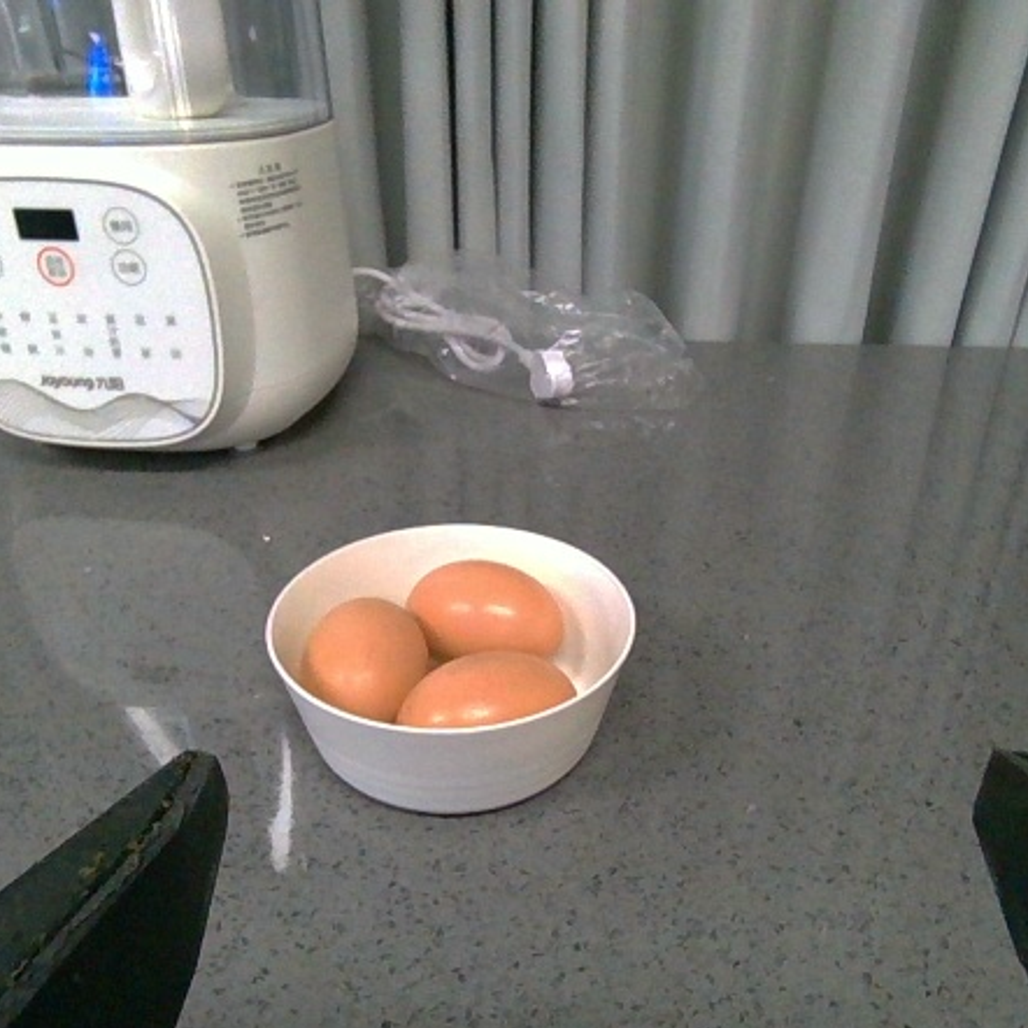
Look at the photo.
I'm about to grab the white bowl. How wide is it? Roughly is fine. 4 inches
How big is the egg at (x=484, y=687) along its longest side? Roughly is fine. 2 inches
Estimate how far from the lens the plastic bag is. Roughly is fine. 25 inches
